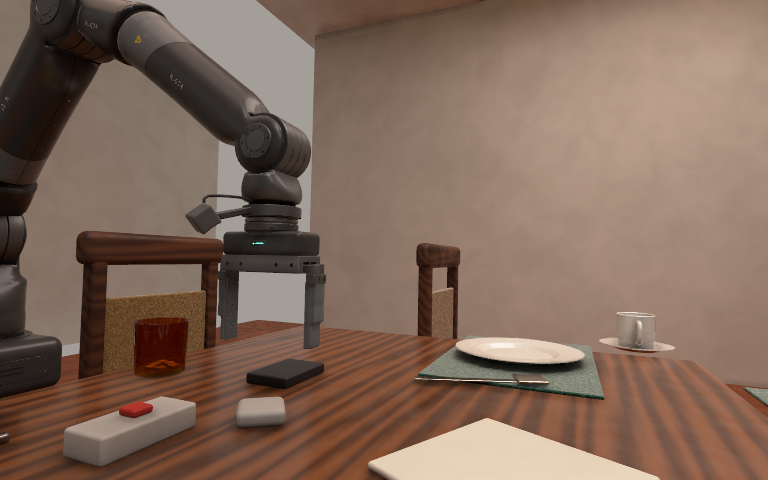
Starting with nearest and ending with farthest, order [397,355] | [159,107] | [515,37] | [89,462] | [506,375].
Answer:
[89,462], [506,375], [397,355], [515,37], [159,107]

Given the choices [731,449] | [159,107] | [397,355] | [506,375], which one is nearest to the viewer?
[731,449]

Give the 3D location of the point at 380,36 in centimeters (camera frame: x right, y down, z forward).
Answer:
(-3.9, -228.3, 492.9)

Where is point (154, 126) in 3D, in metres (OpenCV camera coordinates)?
(-2.887, -1.428, 5.526)

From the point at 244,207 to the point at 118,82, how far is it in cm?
571.7

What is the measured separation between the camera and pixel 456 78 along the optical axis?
14.989 ft

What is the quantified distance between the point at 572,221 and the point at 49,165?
16.894ft

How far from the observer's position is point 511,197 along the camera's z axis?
14.110 ft

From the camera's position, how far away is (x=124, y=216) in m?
5.156

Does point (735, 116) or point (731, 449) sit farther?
point (735, 116)

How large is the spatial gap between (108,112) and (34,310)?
225.8 centimetres

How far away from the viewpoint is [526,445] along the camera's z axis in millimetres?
482

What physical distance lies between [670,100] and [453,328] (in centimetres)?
344.3

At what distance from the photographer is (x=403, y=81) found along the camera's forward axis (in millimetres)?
4797

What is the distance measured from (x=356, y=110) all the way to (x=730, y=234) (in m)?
3.740

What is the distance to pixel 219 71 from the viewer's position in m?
0.546

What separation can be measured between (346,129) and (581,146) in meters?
2.493

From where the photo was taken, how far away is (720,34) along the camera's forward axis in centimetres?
370.3

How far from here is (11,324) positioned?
75.0 centimetres

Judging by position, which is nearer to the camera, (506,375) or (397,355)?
(506,375)

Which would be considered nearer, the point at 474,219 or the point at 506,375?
the point at 506,375

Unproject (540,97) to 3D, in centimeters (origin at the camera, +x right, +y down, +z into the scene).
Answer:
(151.0, -137.5, 423.8)

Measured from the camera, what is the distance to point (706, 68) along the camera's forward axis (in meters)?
3.730
